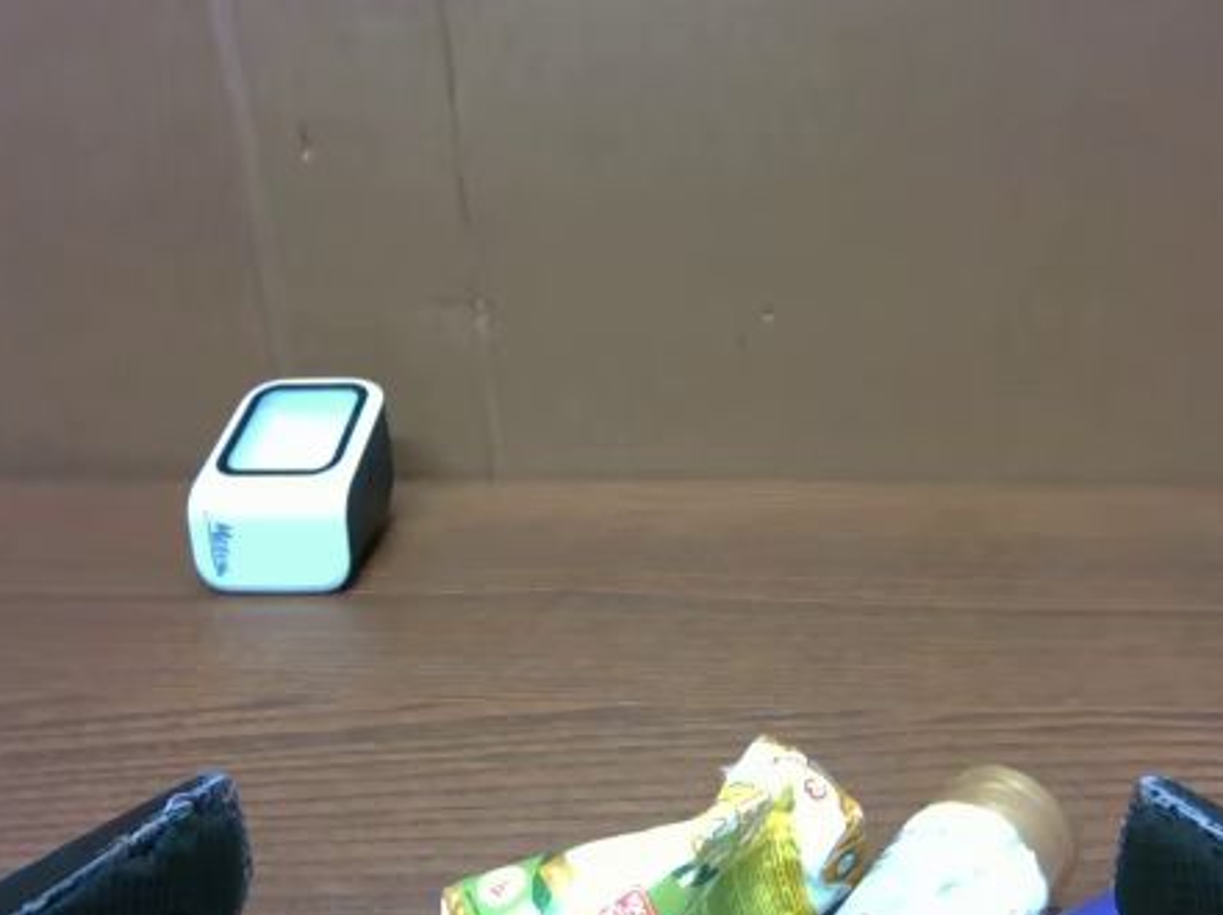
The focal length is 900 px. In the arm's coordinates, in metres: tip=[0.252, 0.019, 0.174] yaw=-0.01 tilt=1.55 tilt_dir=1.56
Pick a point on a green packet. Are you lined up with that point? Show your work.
Green packet: pixel (650, 913)
Going straight down, the gripper lands: below the image
Error right in the image ~ -0.011 m
Error up in the image ~ 0.106 m
Image right, in the arm's axes = (cos(yaw), sin(yaw)) = (cos(-0.01), sin(-0.01)) = (1.000, -0.010)
Image up, in the arm's axes = (-sin(yaw), cos(yaw)) = (0.010, 1.000)
Move = error right * image right + error up * image up = -0.011 * (1.000, -0.010) + 0.106 * (0.010, 1.000) = (-0.010, 0.106) m
Goal = tip + move = (0.252, 0.019) + (-0.010, 0.106) = (0.242, 0.125) m
Distance to move = sqrt((-0.010)**2 + 0.106**2) = 0.106 m
Lined up (within 0.02 m)? 0.106 >= 0.02, so no
